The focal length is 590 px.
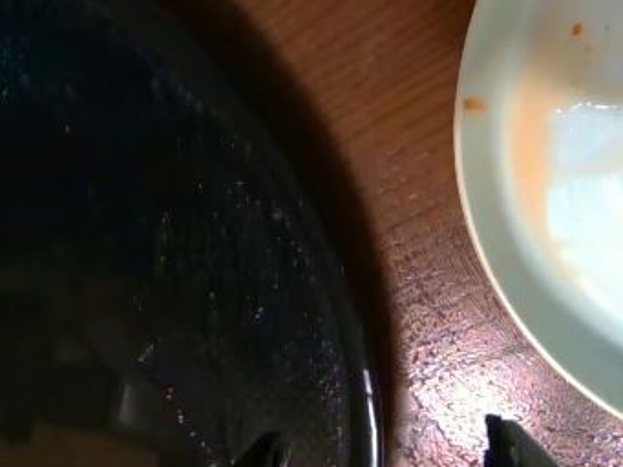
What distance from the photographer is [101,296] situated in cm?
24.6

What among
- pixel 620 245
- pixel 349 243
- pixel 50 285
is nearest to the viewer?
pixel 620 245

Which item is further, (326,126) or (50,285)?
(50,285)

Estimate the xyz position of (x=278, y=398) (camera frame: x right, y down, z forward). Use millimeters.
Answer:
(-12, 62, 224)

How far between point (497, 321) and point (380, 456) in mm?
64

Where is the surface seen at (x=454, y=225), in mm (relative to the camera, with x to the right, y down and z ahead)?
(46, -3, 188)

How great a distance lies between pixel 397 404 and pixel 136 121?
138 millimetres

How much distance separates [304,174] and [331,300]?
0.145 feet

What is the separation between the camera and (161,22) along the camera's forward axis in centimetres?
20.1

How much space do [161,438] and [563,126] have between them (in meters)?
0.20

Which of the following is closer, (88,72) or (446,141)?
(446,141)

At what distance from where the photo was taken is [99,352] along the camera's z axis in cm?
25.3

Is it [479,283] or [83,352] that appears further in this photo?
[83,352]

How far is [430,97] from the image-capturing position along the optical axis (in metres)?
0.18

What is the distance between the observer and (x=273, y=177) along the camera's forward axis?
20.3 cm

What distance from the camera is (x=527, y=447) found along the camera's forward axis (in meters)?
0.08

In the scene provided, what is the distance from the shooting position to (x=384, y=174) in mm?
193

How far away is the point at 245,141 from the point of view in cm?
20.4

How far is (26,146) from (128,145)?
47 mm

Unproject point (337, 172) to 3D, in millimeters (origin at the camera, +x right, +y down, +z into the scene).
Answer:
(9, -20, 199)

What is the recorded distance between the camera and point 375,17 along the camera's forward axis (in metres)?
0.18

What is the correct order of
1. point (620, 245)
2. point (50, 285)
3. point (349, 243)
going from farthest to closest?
point (50, 285)
point (349, 243)
point (620, 245)

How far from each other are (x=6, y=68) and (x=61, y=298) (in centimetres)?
9.1
